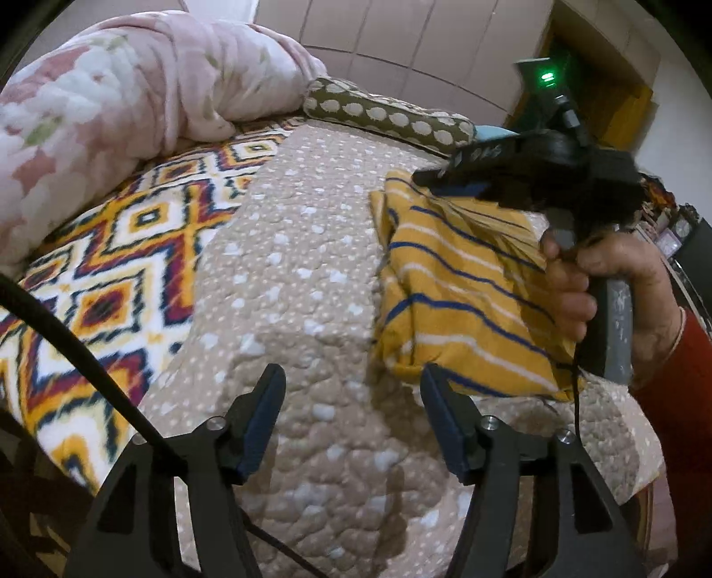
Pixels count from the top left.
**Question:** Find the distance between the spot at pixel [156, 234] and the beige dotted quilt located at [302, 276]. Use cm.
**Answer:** about 15.9 centimetres

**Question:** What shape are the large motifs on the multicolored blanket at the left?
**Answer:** They are diamond-shaped.

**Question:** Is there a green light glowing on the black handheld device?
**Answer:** Yes, a green light is glowing at the top of the device.

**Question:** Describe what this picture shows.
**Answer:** A hand holds a black device over a bed where a yellow striped cloth lies on a beige dotted quilt, with a rolled pink floral blanket to the left.

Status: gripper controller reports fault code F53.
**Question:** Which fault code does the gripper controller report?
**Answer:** Fault code F53.

